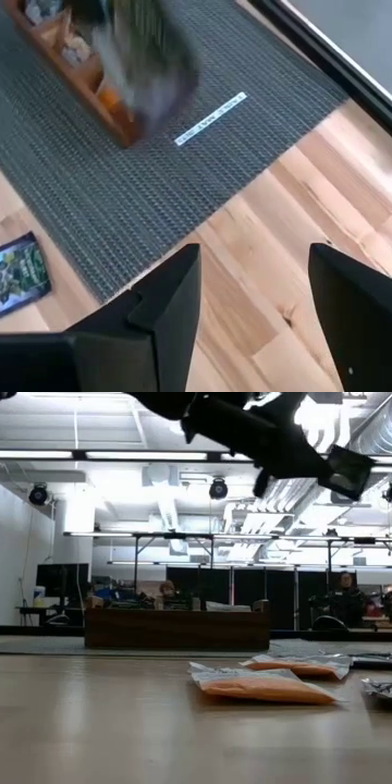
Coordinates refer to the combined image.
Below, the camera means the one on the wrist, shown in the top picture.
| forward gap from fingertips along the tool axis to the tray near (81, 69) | 29 cm |
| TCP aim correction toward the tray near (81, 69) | 16 cm to the left and 5 cm up |
